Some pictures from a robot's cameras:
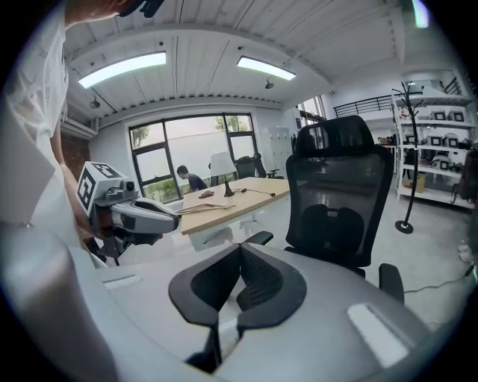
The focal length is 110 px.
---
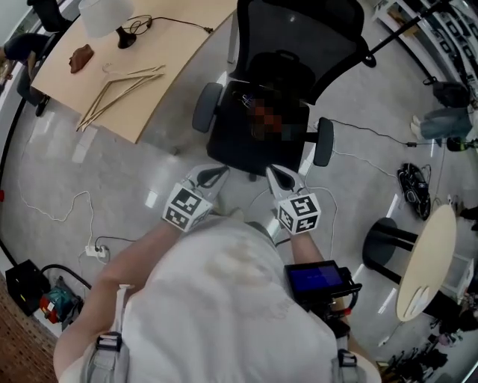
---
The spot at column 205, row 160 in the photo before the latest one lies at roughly 2.94 m from the camera.
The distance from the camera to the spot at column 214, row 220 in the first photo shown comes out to 0.56 m.
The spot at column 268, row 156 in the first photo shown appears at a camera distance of 3.14 m.
